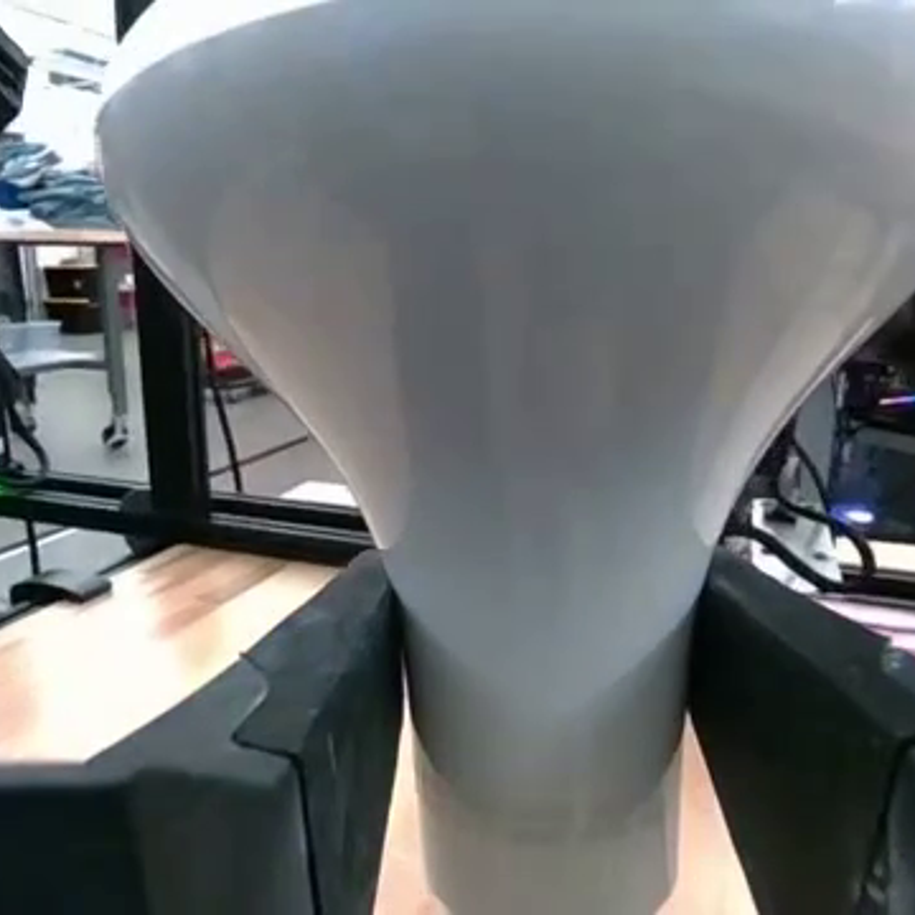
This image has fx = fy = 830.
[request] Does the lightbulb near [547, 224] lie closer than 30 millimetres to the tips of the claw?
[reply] No.
